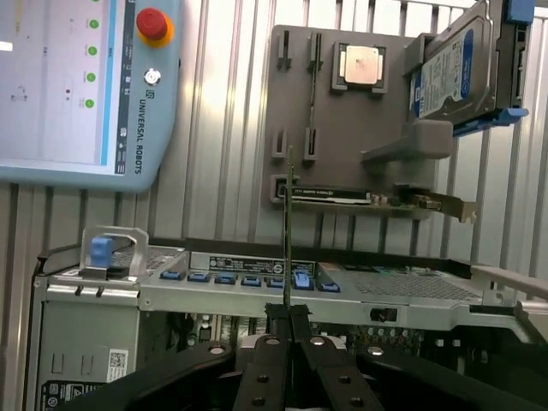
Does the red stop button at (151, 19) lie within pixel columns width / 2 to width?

no

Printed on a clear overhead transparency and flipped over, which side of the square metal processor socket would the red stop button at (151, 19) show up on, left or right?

right

